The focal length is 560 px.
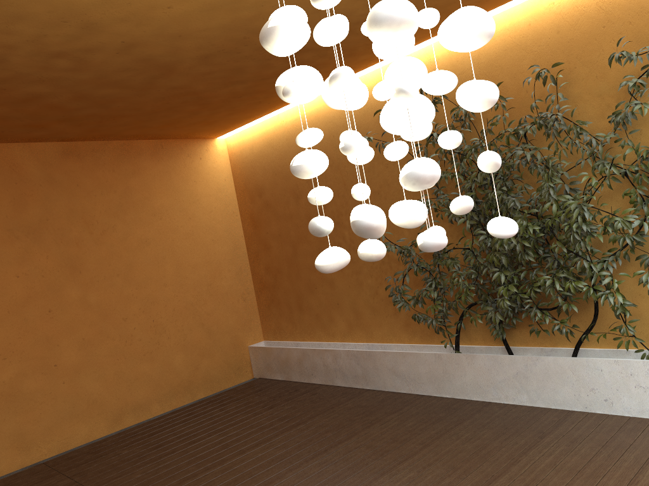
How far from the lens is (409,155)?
5058mm

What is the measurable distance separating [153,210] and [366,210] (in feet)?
17.2

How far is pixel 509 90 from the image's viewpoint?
4297 millimetres

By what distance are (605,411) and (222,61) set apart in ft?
12.2

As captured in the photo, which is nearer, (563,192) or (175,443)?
(563,192)

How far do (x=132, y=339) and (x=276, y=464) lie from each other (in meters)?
2.58

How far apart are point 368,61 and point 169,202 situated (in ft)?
9.44

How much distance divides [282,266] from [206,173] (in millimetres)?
1477

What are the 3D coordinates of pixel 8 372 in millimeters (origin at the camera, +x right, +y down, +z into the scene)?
(-2888, 1185, 5138)

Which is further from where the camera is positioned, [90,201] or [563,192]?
[90,201]

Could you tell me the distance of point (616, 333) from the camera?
3998 millimetres

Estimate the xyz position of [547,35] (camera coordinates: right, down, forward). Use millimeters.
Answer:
(1603, -1494, 4033)

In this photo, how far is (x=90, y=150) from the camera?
5.88 m

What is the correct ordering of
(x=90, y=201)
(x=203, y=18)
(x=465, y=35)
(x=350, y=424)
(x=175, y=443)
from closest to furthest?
(x=465, y=35) < (x=203, y=18) < (x=350, y=424) < (x=175, y=443) < (x=90, y=201)

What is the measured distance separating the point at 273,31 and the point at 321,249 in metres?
4.56

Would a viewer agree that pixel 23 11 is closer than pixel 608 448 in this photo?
Yes

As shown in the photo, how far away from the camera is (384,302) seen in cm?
554

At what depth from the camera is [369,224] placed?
4.73 feet

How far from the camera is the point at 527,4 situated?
4.10m

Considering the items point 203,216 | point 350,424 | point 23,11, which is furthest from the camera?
point 203,216

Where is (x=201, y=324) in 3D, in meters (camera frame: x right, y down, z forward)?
(-1.43, 0.94, 6.52)

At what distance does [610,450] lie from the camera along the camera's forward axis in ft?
11.0

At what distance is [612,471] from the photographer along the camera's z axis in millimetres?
3101
